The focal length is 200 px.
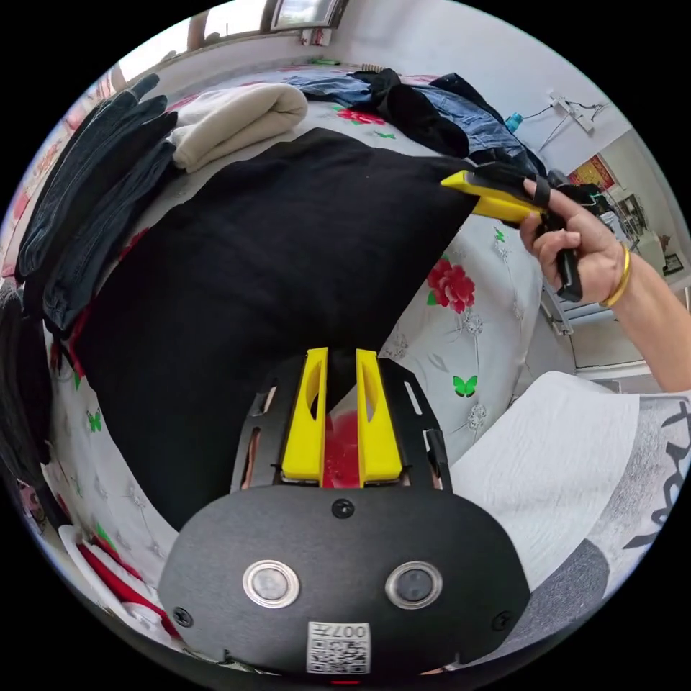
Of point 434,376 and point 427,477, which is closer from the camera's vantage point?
point 427,477

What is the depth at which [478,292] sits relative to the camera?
0.256 metres

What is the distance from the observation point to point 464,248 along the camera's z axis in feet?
0.879

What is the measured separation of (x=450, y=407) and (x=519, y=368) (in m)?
0.152

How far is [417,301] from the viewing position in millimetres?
234

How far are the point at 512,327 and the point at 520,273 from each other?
13.8 cm

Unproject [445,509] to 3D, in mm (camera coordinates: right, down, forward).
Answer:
(29, 46, 44)

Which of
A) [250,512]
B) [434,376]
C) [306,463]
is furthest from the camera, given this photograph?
[434,376]

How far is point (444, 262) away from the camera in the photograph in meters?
0.254

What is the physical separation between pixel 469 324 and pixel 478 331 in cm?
1.7

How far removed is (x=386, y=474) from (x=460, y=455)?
21.3 centimetres

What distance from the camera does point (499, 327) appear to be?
25.2 cm

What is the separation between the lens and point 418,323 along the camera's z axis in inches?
9.05

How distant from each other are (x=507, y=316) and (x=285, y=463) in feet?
1.158

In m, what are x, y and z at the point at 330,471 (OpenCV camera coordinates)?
(-0.019, 0.128, 0.192)

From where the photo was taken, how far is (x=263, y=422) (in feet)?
0.246

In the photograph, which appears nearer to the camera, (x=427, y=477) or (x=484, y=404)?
(x=427, y=477)

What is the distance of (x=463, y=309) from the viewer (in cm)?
24.5

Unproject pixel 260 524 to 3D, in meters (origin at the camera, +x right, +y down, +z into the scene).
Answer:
(-0.024, 0.047, 0.040)

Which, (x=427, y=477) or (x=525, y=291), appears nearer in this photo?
(x=427, y=477)

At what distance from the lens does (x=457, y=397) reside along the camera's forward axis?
0.221m

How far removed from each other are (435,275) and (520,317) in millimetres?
184

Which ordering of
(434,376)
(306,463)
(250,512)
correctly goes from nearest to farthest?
(250,512) → (306,463) → (434,376)
